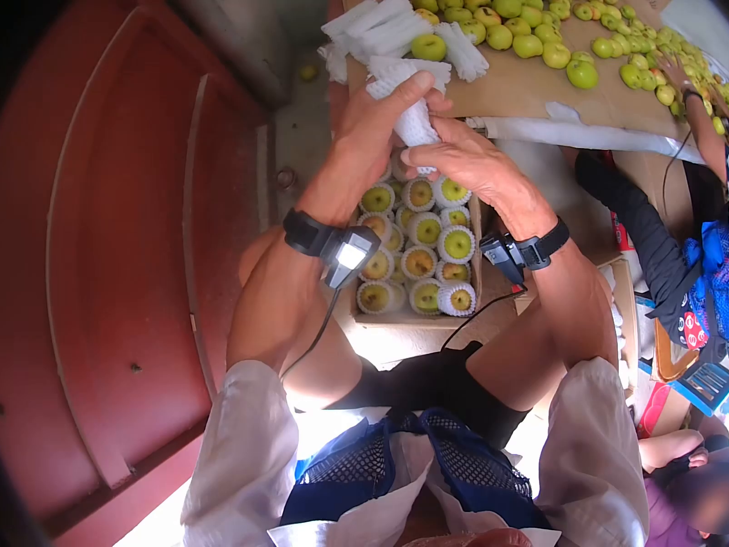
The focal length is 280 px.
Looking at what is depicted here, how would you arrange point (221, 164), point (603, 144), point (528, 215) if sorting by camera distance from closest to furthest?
1. point (528, 215)
2. point (603, 144)
3. point (221, 164)

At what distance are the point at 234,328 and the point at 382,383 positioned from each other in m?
0.362

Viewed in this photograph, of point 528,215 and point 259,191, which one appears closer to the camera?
point 528,215

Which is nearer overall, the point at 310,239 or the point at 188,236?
the point at 310,239

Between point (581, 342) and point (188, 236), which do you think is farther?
point (188, 236)

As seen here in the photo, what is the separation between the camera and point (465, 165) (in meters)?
0.237

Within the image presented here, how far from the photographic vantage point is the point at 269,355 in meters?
0.303

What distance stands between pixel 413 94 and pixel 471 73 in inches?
10.25

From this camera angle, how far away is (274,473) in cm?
21.1

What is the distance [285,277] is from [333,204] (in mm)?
89

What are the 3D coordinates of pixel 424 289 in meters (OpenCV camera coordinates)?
(0.125, 0.034, 0.581)

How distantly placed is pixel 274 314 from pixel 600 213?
40.01 inches

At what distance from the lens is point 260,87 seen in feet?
2.428

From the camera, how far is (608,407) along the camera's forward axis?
0.171 metres

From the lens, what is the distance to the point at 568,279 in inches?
9.15

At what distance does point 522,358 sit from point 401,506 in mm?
306

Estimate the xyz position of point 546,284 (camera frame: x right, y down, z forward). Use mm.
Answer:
(192, 10, 252)

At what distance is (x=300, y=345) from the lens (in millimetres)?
352

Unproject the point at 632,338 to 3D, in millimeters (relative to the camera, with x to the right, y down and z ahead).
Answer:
(692, 164, 461)

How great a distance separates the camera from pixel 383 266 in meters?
0.599

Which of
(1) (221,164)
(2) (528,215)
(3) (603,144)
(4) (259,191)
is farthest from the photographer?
(4) (259,191)

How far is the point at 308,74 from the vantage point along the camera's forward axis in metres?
0.840

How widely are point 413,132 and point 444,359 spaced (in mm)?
478
